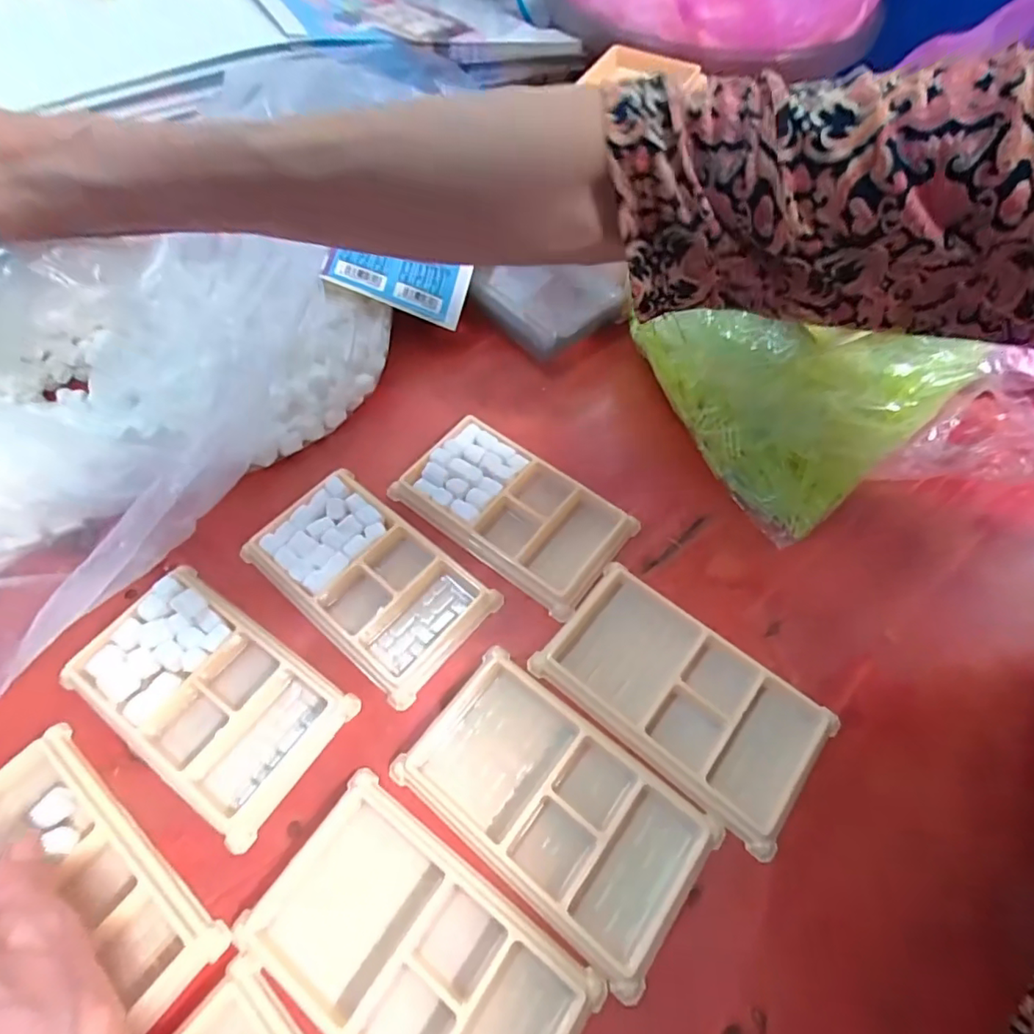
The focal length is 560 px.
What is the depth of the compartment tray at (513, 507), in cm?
33.8
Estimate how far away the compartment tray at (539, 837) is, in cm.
26.1
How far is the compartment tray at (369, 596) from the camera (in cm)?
31.7
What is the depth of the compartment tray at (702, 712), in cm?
28.5
